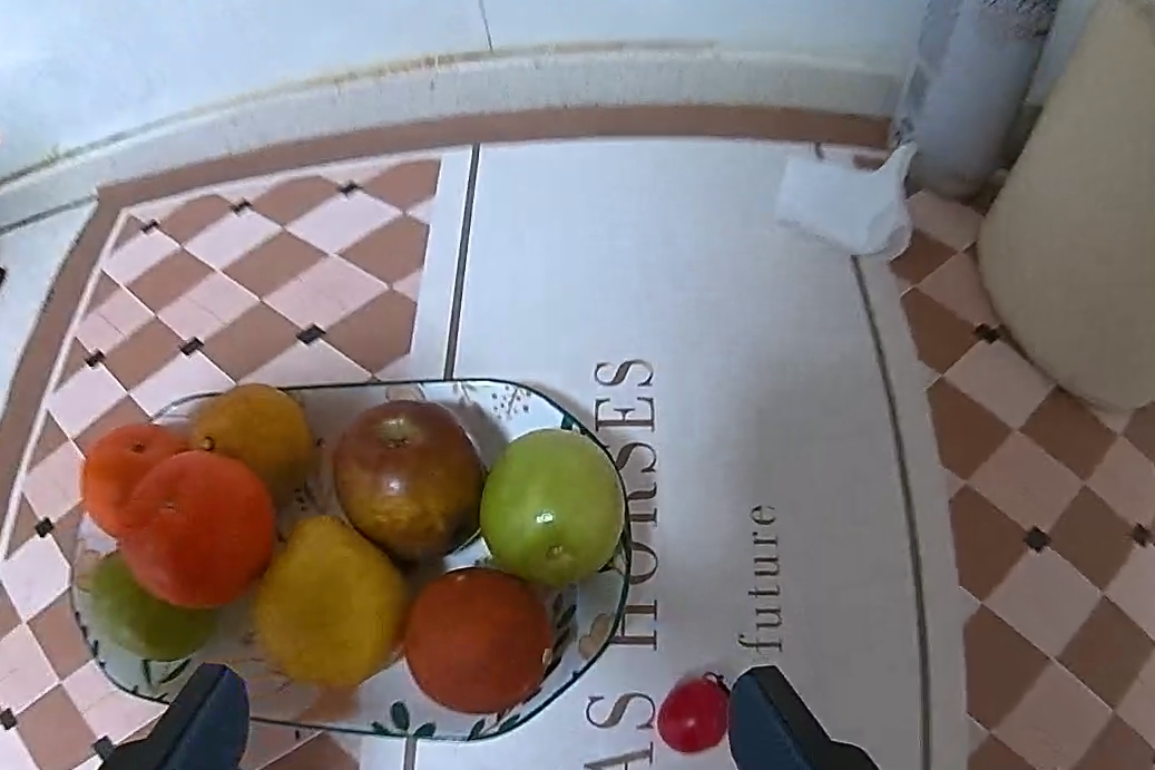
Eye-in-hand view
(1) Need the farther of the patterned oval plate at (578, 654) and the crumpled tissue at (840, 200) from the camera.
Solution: I think the crumpled tissue.
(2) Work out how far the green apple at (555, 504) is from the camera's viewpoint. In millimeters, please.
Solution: Close to 241 mm.
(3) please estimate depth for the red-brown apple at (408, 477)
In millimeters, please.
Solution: It's about 257 mm away.
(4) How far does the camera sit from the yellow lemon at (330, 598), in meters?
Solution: Roughly 0.242 m.
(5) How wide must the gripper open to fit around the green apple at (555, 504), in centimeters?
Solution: My estimate is 5.3 cm.
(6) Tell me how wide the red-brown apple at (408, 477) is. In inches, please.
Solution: I'd put it at 2.3 in.
